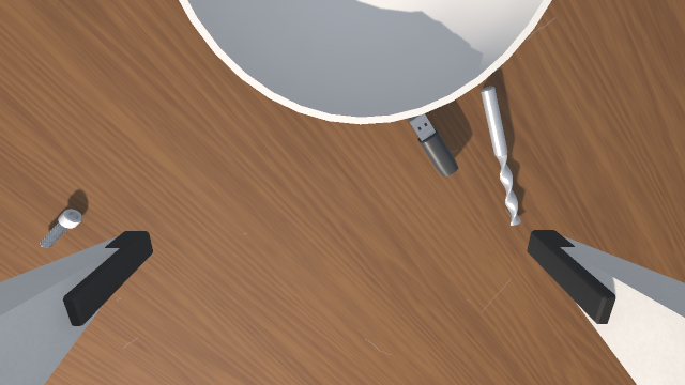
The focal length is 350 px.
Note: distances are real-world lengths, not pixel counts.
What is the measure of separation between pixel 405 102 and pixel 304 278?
0.125 m

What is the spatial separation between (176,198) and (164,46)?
0.079 metres

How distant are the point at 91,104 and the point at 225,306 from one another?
137 millimetres

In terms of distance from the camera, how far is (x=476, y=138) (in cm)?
18.6

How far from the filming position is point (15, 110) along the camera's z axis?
17.6cm

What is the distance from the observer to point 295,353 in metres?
0.243

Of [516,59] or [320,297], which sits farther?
[320,297]

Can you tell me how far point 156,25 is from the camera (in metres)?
0.162

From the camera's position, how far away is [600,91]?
177 mm

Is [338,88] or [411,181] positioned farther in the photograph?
[411,181]

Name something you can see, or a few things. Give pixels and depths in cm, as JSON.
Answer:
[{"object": "plug", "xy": [434, 145], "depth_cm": 17.4}, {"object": "bolt", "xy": [62, 227], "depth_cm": 19.3}]

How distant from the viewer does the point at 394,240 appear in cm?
20.9

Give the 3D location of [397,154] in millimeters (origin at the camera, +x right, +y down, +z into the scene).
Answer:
(30, -20, 188)

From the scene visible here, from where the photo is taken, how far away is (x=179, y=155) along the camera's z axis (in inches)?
7.34

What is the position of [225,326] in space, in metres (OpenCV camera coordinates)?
(-0.078, 0.089, 0.232)

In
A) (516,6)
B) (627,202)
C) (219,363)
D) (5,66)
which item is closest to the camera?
(516,6)

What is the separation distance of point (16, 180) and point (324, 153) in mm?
168

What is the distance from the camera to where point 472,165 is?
19.1 cm
